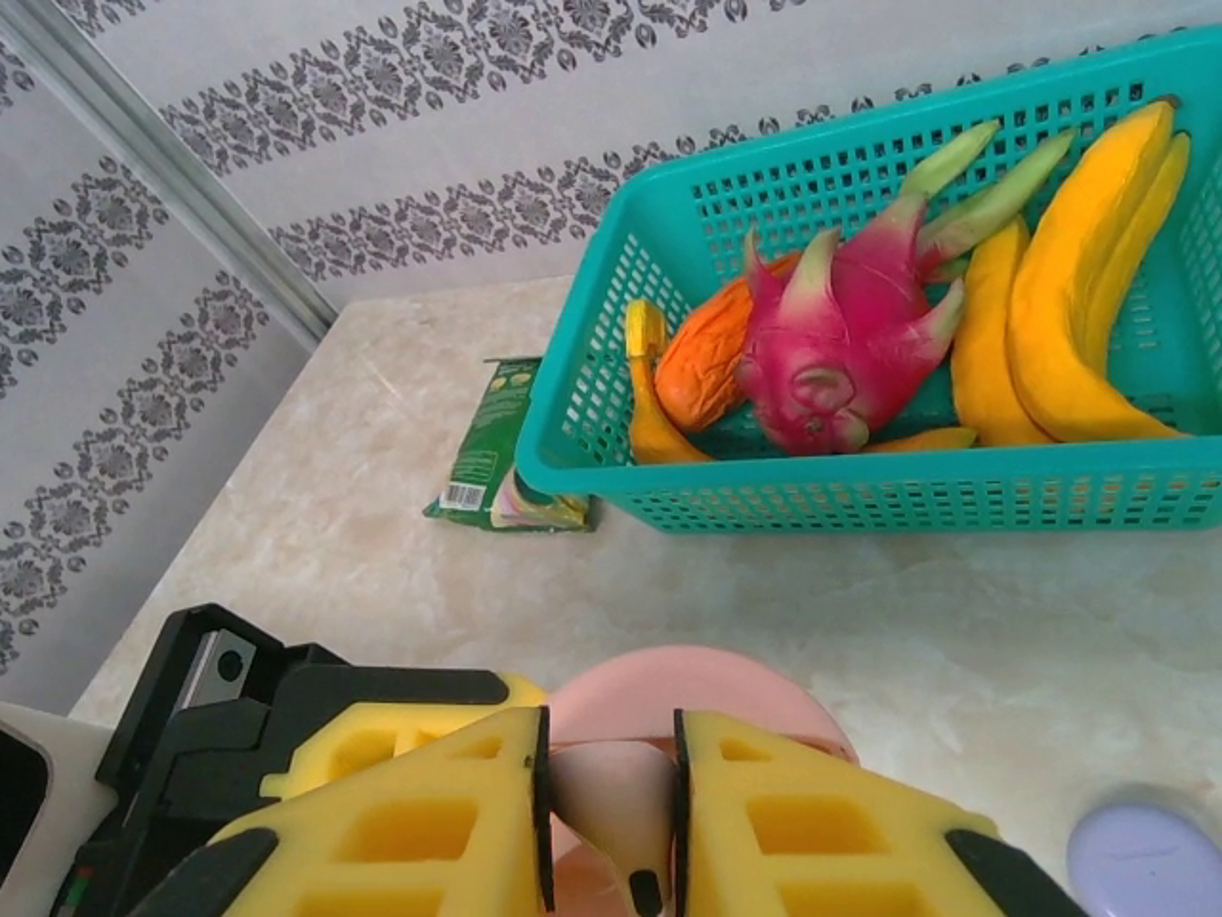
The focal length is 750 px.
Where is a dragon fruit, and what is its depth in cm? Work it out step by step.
Position in the image: (846, 339)
Edges: (743, 355), (962, 303)
Size in the image = sqrt((962 - 743)^2 + (355 - 303)^2) = 225 px
Actual size: about 10.8 cm
Distance from the camera = focal length * actual size / size in the image = 750 * 10.8 / 225 = 36.0 cm
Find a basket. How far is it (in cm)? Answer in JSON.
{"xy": [669, 239], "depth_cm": 51.6}
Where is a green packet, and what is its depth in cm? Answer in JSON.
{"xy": [485, 495], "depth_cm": 50.7}
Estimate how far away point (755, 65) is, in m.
0.462
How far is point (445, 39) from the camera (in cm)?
51.4
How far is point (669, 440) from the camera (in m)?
0.433
